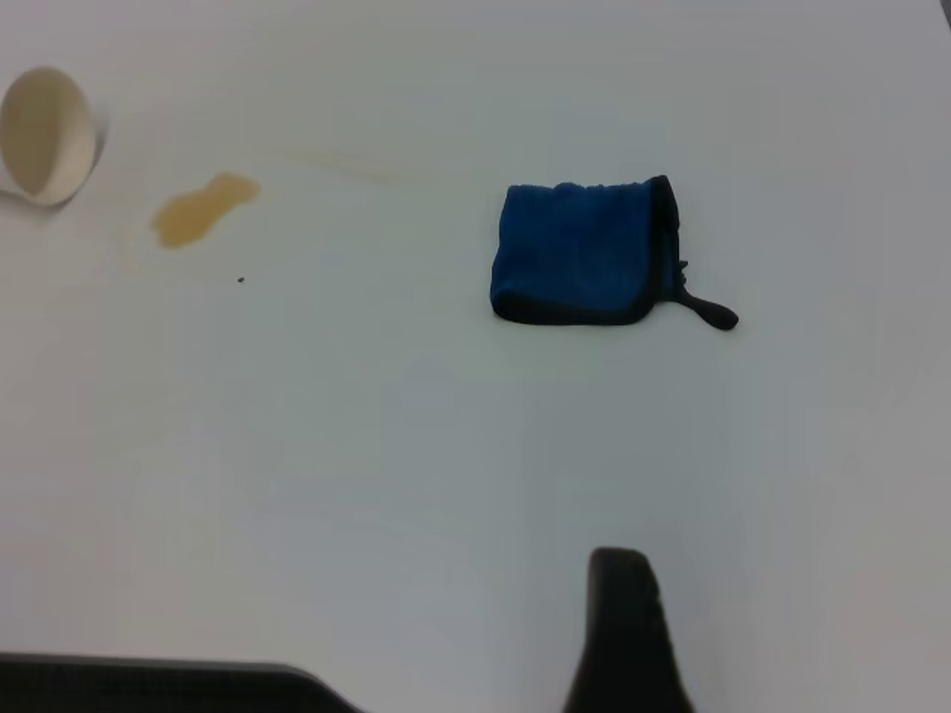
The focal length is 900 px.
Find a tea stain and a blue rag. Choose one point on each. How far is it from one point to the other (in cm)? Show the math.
Tea stain: pixel (204, 210), depth ≈ 63.0 cm
Blue rag: pixel (583, 253), depth ≈ 58.6 cm
Gap in the image plane ≈ 26.0 cm
Depth gap = 63.0 − 58.6 = 4.4 cm
Total distance = √(gap in the image plane² + depth gap²) = √(26.0² + 4.4²) = 26.4 cm
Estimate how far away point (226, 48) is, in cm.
71.9
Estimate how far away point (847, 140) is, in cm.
64.5
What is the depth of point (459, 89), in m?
0.687
